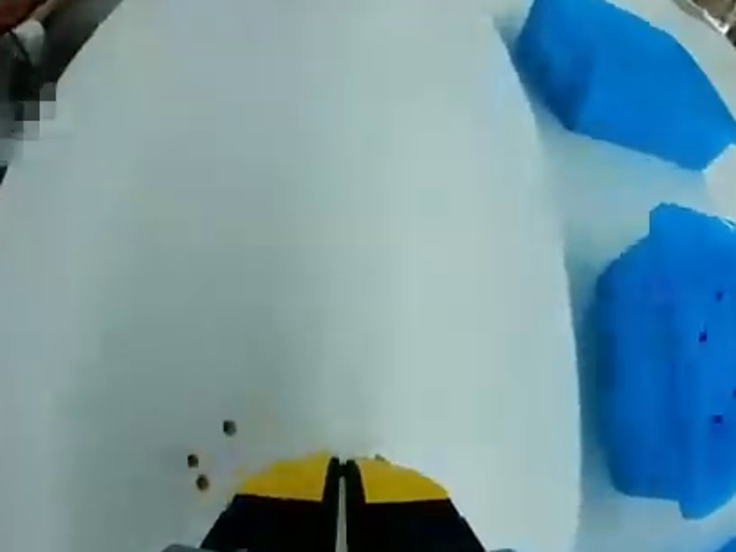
Work out how much farther the spot at pixel (334, 51) lies from the camera than the spot at pixel (354, 376) does. Give it in centimeters. -> 6.6 centimetres
closer one? the white table at (296, 165) / the spot at pixel (426, 29) -> the white table at (296, 165)
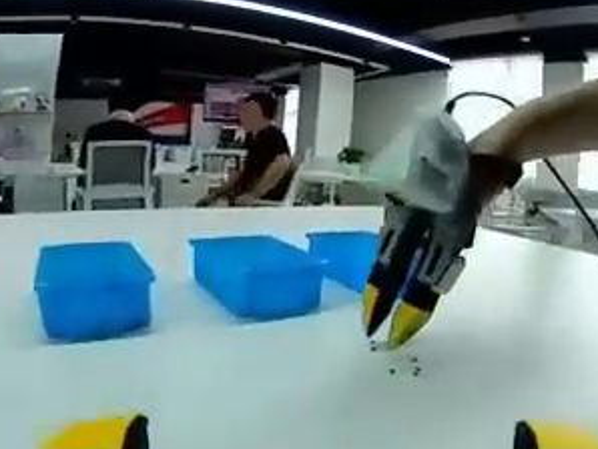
Work out how much farther the spot at pixel (586, 241) lies from the camera than the resistors at (408, 359) does. Give it in centimeters. -> 159.1 centimetres
closer one? the spot at pixel (91, 289) / the bins at (255, 273) -> the spot at pixel (91, 289)
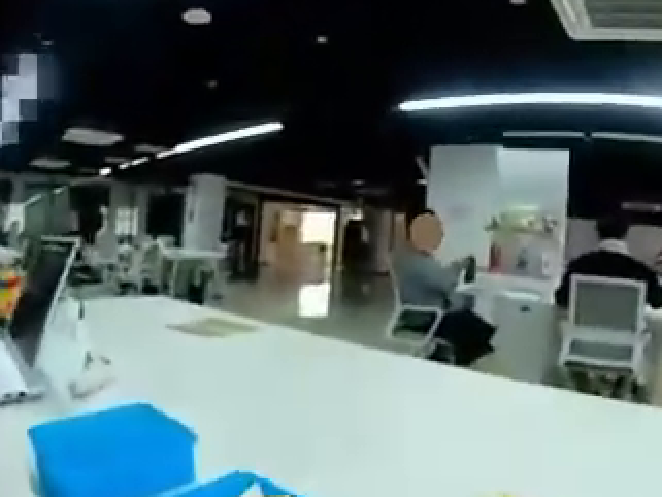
Work out how much farther the spot at pixel (44, 217) lies from the camera than the blue bins at (116, 456) does. Give it in centimeters. -> 414.2 centimetres
closer one? the spot at pixel (442, 133) / the spot at pixel (75, 11) -> the spot at pixel (75, 11)
